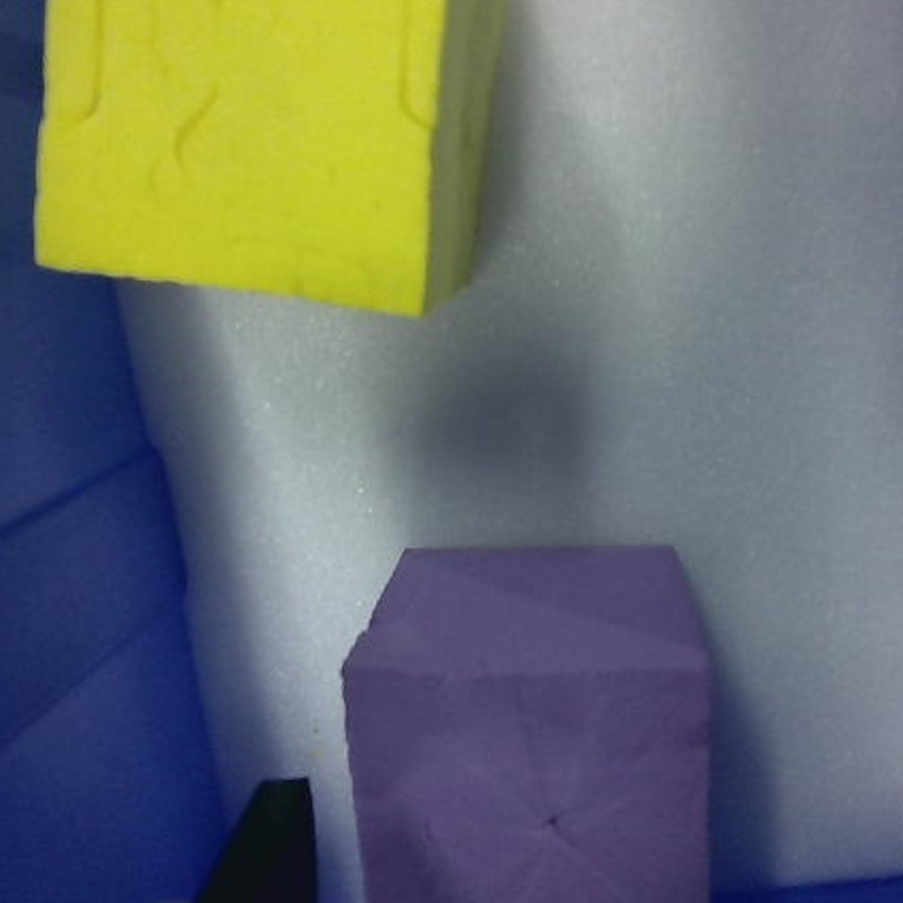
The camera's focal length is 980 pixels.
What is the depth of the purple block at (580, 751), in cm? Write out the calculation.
Actual size ~ 5.9 cm
Edge pixels: (352, 754), (709, 750)
Apparent size = sqrt((709 - 352)**2 + (754 - 750)**2) = 357 px
Depth = focal length * actual size / apparent size = 980 * 5.9 / 357 = 16.2 cm
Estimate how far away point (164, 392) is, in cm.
21.7
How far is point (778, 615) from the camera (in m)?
0.218
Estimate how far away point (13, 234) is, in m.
0.184
